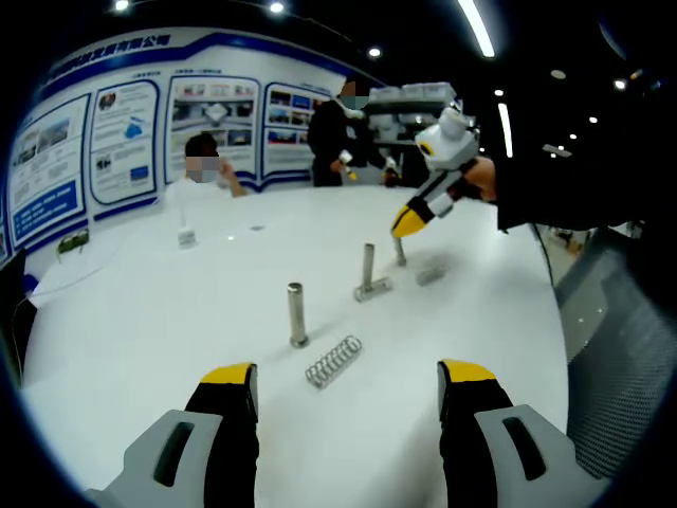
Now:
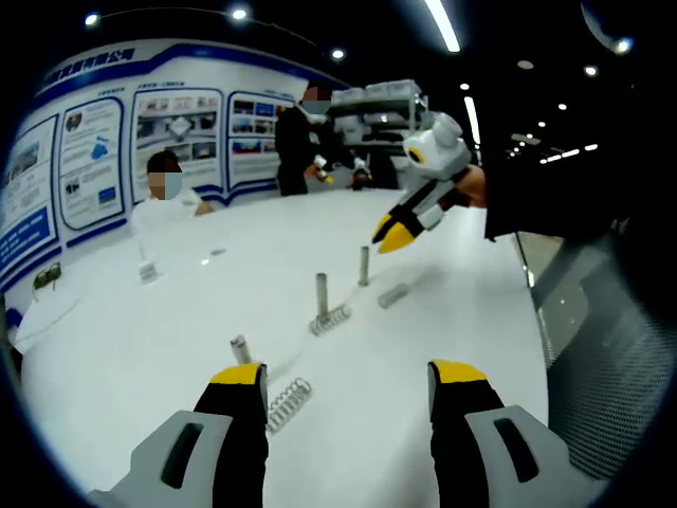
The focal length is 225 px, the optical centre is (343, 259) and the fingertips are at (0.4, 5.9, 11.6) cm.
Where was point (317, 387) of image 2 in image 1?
[364, 347]
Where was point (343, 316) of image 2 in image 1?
[384, 288]
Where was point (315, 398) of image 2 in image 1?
[362, 357]
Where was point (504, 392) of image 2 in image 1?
[519, 385]
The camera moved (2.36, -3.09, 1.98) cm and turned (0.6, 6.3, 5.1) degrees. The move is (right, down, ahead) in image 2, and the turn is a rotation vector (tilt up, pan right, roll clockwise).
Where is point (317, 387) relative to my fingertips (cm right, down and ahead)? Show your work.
Match in image 1: (364, 347)
Lens distortion: too large to triangulate
Depth by eye ≈ 16.7 cm
Right of the camera ≈ -2.2 cm
Down from the camera ≈ 10.8 cm
Offset = (right, down, depth) − fingertips = (-2.2, 10.8, 16.7) − (0.4, 5.9, 11.6) = (-2.6, 4.9, 5.1) cm
Between the fingers? no
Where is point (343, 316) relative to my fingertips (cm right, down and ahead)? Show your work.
Match in image 1: (384, 288)
Lens distortion: small
Corrected for the turn = (384, 288) rotated by (-0.6, -6.3, -5.1) degrees = (361, 287)
Parallax in y = 287 − 316 = -29 px
Pixels from centre = 287 − 259 = 28 px
Depth = (focal length × move down − pixels from centre × move ahead) / parallax = (225 × (-3.09) − 28 × 1.98) / (-29) = (-695.25 − 55.44) / (-29) = -750.69 / (-29) = 25.9 cm
Right of the camera ≈ -0.1 cm
Down from the camera ≈ 6.8 cm
Offset = (right, down, depth) − fingertips = (-0.1, 6.8, 25.9) − (0.4, 5.9, 11.6) = (-0.5, 0.9, 14.3) cm
Between the fingers? no
